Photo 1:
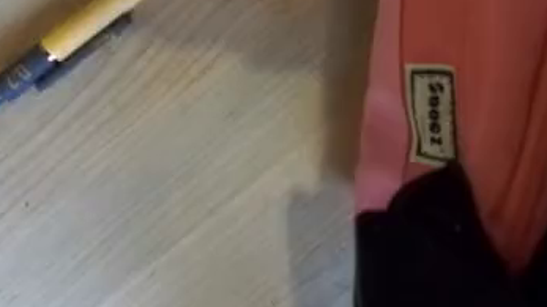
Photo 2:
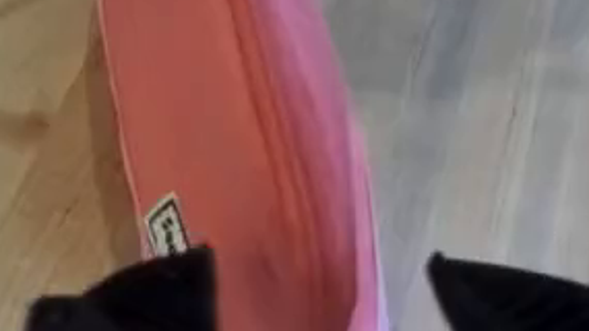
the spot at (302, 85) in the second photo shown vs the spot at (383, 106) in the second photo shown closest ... the spot at (302, 85) in the second photo shown
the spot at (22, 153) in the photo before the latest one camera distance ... 236 mm
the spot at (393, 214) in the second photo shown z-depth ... 313 mm
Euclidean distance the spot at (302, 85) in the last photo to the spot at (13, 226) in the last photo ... 134 mm
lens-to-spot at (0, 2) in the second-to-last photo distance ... 229 mm
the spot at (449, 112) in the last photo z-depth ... 339 mm
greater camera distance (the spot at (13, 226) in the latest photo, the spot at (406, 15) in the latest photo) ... the spot at (406, 15) in the latest photo
